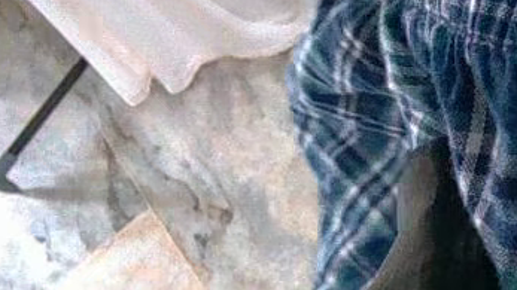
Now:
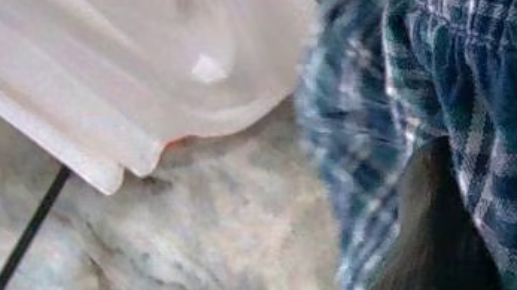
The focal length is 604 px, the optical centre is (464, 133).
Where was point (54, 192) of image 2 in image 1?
[80, 69]
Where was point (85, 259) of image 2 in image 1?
[99, 140]
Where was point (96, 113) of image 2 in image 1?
out of view
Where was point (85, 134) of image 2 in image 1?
[111, 16]
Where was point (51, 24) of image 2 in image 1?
out of view
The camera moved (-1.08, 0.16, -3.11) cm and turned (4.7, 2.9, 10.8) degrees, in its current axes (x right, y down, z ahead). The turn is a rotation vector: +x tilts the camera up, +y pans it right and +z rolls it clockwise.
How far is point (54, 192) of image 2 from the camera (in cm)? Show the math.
Same point in image 1: (80, 69)
Lens distortion: small
With the camera's turn undone = (80, 69) rotated by (-4.7, -2.9, -10.8) degrees = (35, 196)
Parallax in x = 35 - 54 = -19 px
Pixels from centre = 35 - 464 = -429 px
Depth = (focal length * move right - pixels from centre * move ahead) / parallax = (604 * (-1.08) - (-429) * (-3.11)) / (-19) = (-652.32 - 1334.19) / (-19) = -1986.51 / (-19) = 104.6 cm
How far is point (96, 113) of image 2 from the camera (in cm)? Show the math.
Same point in image 1: out of view, so can't triangulate
Depth by eye ≈ 75.9 cm
